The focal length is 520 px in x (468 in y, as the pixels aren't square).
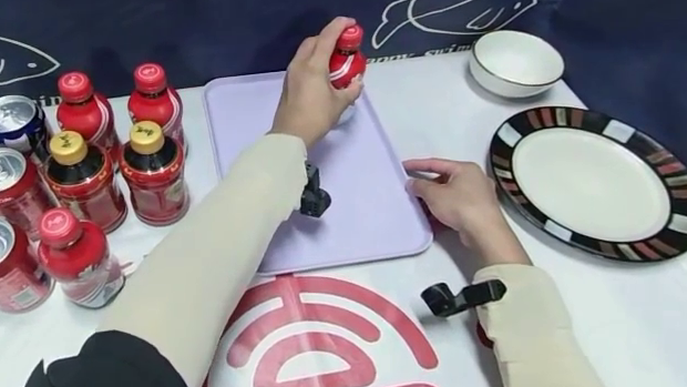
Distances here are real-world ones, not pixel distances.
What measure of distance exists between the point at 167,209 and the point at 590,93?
0.60m

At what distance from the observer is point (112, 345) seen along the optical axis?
304mm

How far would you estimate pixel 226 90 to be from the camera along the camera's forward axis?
0.65 meters

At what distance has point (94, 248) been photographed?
0.42 meters

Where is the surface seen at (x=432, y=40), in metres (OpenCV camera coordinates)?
(0.123, -0.234, 0.735)

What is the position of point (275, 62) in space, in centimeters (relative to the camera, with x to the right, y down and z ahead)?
(-8.3, -18.4, 64.8)

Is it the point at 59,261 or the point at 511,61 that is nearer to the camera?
the point at 59,261

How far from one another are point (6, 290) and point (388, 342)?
0.35 m

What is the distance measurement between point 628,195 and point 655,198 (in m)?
0.04

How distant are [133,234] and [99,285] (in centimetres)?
10.8

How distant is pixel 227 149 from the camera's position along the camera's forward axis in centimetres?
61.9

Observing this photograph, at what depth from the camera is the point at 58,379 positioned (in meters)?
0.28

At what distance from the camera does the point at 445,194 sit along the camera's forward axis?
55.8cm

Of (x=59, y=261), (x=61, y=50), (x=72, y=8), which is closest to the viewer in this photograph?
(x=59, y=261)

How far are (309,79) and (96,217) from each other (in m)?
0.26

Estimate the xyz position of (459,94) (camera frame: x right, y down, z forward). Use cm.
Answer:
(15.0, -14.6, 72.4)

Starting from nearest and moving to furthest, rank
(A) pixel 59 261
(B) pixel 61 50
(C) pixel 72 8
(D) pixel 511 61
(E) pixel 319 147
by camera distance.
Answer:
(A) pixel 59 261
(C) pixel 72 8
(B) pixel 61 50
(E) pixel 319 147
(D) pixel 511 61

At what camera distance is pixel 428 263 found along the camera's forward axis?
1.954ft

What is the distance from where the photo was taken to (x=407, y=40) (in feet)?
2.34

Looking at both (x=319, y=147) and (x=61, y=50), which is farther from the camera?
(x=319, y=147)

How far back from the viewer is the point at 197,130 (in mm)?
628

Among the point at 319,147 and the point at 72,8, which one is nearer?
the point at 72,8

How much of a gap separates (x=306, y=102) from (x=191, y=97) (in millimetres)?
210
